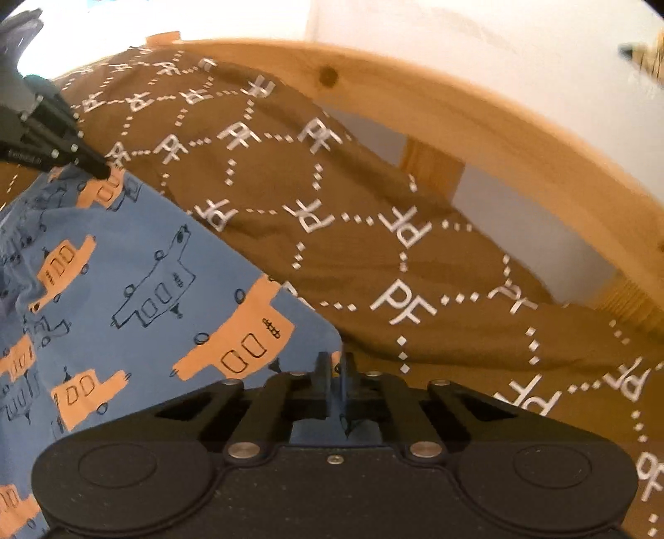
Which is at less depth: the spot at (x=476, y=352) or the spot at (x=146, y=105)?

the spot at (x=476, y=352)

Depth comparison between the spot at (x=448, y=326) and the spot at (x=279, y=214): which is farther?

the spot at (x=279, y=214)

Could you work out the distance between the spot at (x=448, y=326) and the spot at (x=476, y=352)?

0.024m

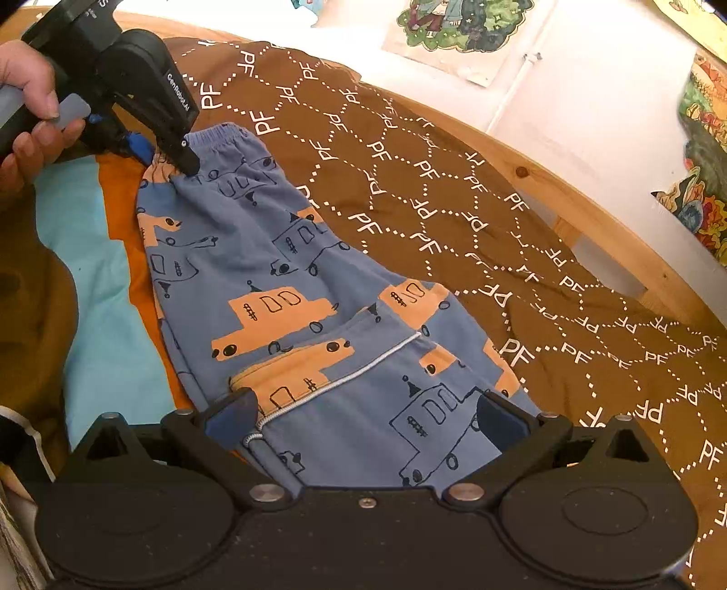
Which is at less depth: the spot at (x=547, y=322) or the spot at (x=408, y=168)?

the spot at (x=547, y=322)

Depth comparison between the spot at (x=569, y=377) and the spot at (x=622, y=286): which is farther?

the spot at (x=622, y=286)

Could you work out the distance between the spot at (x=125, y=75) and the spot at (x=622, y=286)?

0.636m

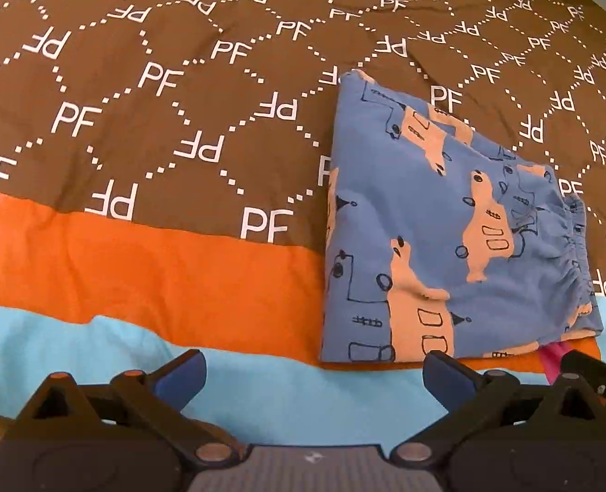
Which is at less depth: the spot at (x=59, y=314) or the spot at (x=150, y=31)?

the spot at (x=59, y=314)

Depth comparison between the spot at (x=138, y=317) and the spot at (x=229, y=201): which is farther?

the spot at (x=229, y=201)

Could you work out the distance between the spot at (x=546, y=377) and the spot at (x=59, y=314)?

0.308m

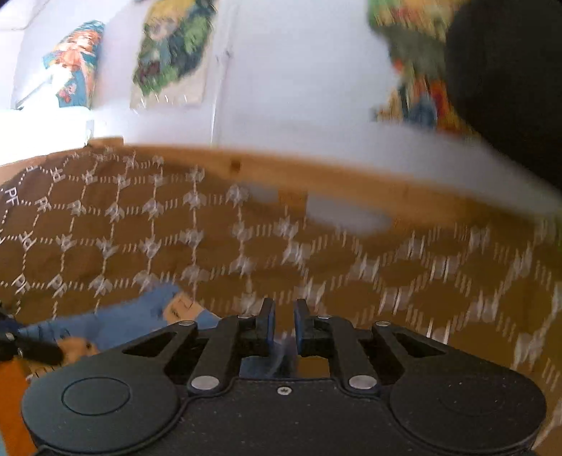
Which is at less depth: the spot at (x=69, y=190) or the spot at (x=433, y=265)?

the spot at (x=433, y=265)

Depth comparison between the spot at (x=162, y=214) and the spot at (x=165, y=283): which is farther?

the spot at (x=162, y=214)

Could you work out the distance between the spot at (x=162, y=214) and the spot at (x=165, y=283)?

0.137m

